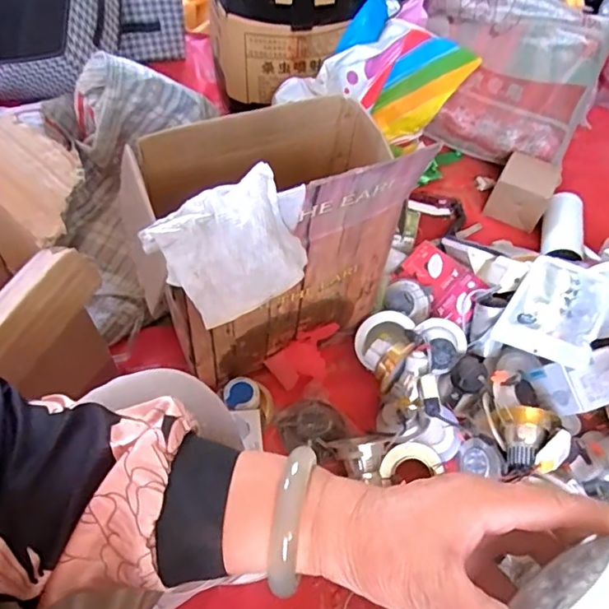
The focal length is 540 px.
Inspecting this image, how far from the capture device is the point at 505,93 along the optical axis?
3.815 ft

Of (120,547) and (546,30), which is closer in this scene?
(120,547)

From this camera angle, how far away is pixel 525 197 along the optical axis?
1147 millimetres

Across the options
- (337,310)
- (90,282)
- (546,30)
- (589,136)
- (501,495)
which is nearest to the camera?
(501,495)

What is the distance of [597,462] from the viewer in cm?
80.2

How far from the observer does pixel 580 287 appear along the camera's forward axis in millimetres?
892

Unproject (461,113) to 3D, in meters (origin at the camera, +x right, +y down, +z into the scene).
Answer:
(0.343, -0.418, 1.180)

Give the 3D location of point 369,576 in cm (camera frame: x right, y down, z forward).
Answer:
(2.9, 12.4, 24.6)

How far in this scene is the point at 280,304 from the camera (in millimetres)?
725

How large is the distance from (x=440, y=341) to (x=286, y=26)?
0.708 metres

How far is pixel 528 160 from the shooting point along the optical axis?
1.171 meters

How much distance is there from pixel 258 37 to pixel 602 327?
2.823ft

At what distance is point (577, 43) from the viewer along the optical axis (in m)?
1.153

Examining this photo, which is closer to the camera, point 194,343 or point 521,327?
point 194,343

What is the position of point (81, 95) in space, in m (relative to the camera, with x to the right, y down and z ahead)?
(-0.420, -0.392, 1.015)

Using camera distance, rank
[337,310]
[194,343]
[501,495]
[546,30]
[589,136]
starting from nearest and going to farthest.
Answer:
[501,495] < [194,343] < [337,310] < [546,30] < [589,136]

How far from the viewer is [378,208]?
0.653 m

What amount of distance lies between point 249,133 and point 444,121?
0.592 metres

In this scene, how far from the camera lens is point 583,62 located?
1160 millimetres

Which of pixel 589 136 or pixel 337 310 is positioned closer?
pixel 337 310

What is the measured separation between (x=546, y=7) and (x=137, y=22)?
3.115 ft

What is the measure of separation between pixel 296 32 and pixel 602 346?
2.722 feet

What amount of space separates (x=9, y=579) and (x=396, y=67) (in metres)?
1.176
